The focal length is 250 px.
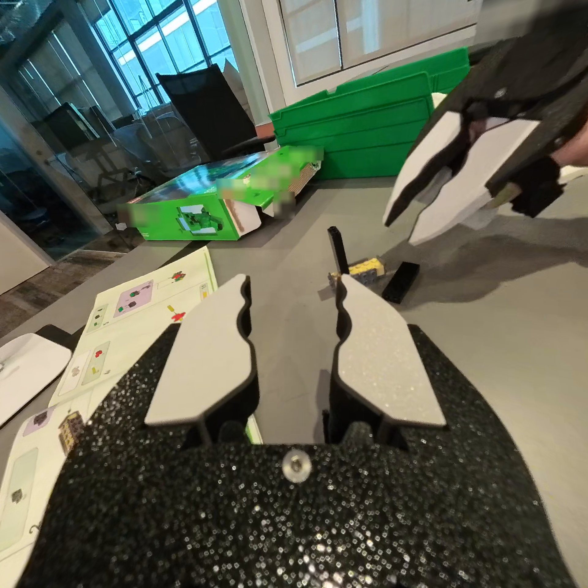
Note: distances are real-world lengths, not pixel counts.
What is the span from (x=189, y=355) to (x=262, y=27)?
4.71 metres

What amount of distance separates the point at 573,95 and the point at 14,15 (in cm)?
635.0

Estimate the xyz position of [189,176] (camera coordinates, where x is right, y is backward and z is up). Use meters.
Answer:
(-0.211, -0.498, 0.236)

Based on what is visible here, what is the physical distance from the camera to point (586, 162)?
0.17m

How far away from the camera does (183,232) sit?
43.7cm

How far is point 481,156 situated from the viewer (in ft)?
0.54

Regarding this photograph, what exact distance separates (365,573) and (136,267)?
492 millimetres

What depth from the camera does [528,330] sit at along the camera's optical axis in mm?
166

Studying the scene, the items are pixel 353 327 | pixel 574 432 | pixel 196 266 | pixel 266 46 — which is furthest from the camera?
pixel 266 46

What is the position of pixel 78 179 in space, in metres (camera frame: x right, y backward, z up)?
(-2.527, -2.894, 1.342)

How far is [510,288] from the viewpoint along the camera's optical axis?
0.633ft

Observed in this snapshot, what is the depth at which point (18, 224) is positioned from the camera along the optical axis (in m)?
2.71

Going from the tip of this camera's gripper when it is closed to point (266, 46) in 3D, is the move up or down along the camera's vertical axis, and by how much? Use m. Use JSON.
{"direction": "up", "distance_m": 3.320}

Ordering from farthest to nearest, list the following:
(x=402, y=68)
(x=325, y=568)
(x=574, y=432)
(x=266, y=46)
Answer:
(x=266, y=46), (x=402, y=68), (x=574, y=432), (x=325, y=568)

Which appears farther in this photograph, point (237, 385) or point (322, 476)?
point (237, 385)

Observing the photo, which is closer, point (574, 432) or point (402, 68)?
point (574, 432)

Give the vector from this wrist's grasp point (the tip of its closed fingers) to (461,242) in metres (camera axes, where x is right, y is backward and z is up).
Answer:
(0.169, -0.106, 0.043)

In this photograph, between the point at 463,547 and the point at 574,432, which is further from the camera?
the point at 574,432

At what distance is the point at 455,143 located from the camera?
18.4 cm

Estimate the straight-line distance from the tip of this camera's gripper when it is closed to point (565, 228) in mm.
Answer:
265

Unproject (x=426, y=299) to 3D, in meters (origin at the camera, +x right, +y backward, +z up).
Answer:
(0.112, -0.208, -0.004)

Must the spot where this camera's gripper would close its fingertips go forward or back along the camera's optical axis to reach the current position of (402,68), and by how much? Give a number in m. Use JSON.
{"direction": "forward", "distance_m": 0.319}

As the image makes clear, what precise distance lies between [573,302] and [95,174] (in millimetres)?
4389

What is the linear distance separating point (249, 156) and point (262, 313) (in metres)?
0.39

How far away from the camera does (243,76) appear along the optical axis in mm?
3480

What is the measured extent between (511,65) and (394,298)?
17.0 cm

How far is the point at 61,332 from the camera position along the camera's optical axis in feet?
1.08
